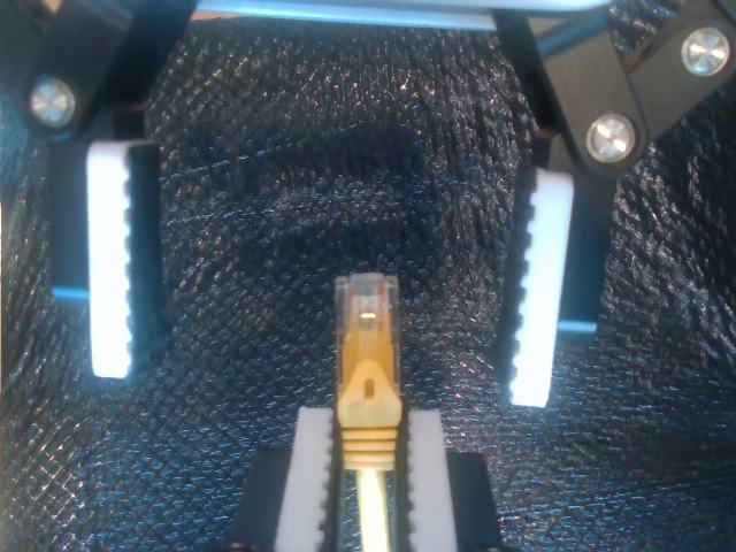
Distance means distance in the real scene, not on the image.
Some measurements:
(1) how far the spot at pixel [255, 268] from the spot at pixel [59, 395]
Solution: 149 millimetres
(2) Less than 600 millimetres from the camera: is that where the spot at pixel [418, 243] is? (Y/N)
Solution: Y
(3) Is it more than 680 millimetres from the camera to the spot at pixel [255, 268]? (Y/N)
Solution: N
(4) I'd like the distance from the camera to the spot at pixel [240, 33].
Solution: 477 millimetres
